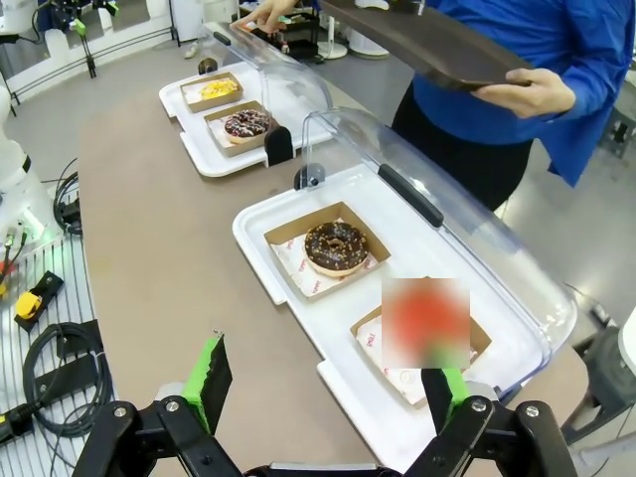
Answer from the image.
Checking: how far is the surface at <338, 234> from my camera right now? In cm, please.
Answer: Its depth is about 52.9 centimeters.
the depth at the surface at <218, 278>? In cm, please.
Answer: The surface at <218, 278> sits about 51.9 centimeters away.
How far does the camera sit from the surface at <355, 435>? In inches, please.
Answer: 15.1 inches or so.
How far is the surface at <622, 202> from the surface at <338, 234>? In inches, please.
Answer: 107.6 inches
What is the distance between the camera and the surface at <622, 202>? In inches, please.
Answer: I'd estimate 79.1 inches.
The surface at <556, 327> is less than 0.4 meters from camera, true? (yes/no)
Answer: yes
